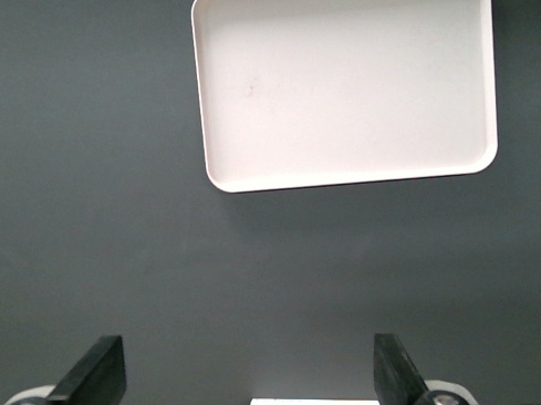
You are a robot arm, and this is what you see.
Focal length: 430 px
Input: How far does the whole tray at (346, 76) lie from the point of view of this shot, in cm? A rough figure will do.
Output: 55 cm.
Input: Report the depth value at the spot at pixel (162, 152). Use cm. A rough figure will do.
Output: 59 cm.
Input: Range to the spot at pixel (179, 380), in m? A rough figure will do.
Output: 0.62 m.
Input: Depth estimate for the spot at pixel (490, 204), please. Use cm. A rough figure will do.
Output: 56 cm.
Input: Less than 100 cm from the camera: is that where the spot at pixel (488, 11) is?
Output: Yes.
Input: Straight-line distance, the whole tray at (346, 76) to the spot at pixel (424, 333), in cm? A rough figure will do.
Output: 36 cm.
